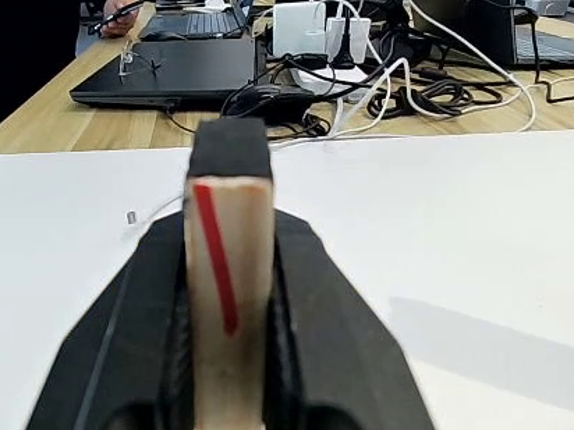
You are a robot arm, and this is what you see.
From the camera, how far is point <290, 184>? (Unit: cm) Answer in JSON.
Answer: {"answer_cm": 36.0}
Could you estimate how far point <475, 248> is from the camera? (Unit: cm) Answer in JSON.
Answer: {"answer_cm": 30.0}
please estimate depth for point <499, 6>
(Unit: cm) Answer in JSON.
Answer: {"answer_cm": 69.0}
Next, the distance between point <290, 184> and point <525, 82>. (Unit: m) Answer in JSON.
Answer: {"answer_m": 0.485}
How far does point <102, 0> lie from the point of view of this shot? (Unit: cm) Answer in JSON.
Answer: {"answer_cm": 105.3}
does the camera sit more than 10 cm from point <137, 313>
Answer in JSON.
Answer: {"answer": false}
